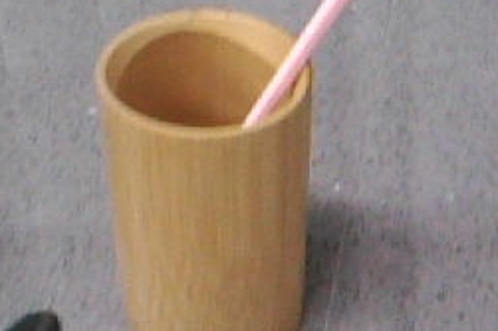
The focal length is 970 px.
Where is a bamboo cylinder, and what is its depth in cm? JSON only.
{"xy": [207, 189], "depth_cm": 33.8}
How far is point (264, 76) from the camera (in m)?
0.385
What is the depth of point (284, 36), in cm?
37.7
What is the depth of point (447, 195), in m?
0.506
